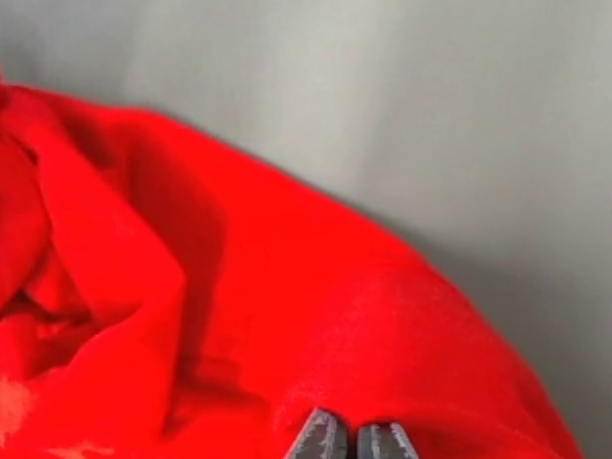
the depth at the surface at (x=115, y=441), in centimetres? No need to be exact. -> 32
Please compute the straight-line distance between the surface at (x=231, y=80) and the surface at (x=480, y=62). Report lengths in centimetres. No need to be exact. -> 10
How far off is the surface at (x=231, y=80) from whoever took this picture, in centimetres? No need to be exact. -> 34
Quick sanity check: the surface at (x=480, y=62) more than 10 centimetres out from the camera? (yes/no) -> yes
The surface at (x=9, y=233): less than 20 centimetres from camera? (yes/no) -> no
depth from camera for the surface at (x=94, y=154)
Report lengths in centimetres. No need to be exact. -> 35
